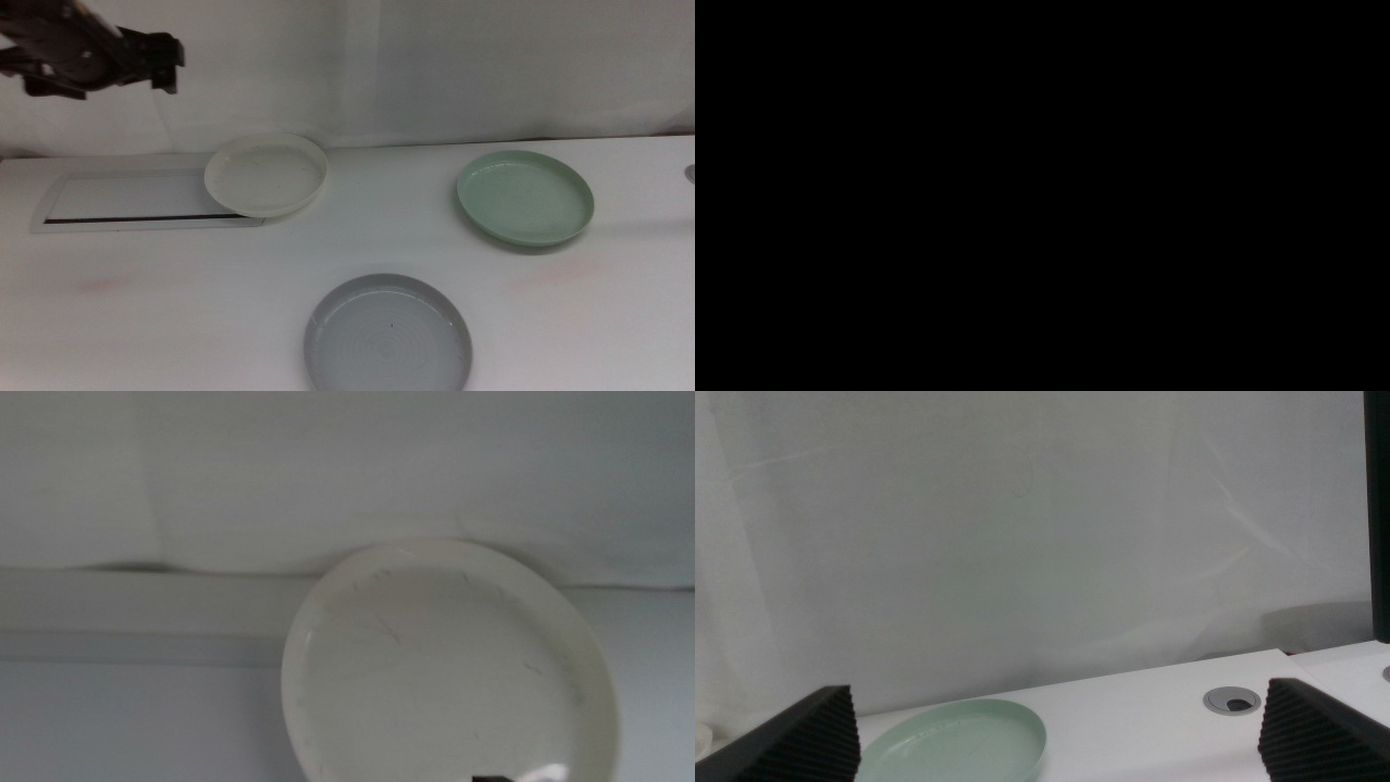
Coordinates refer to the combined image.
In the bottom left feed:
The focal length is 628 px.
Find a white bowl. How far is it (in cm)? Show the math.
Location: (447, 685)
Edges: (282, 700), (611, 677)
Size in the image = √((611 − 282)² + (700 − 677)²) = 330 px
Actual size ≈ 19.6 cm
Depth = focal length × actual size ÷ size in the image = 628 × 19.6 ÷ 330 = 37.3 cm
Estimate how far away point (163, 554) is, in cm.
39.8
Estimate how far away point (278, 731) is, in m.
0.370
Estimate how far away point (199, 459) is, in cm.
28.9
